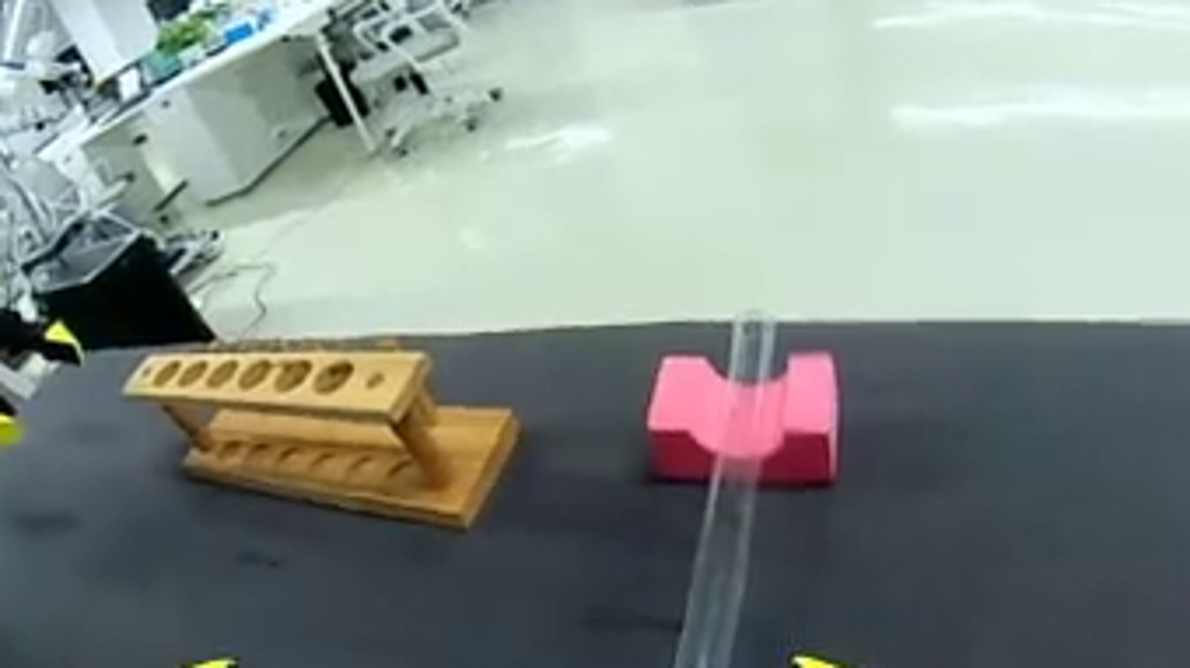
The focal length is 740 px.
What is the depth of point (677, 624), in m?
0.283
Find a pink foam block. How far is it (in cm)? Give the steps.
Position in the image: (796, 435)
Edges: (649, 419), (834, 419)
Size in pixels = 834 - 649 = 185 px
Real size ~ 7.9 cm
Depth = focal length * real size / size in pixels = 740 * 7.9 / 185 = 31.6 cm
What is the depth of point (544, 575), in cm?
32.3
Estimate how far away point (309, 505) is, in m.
0.411
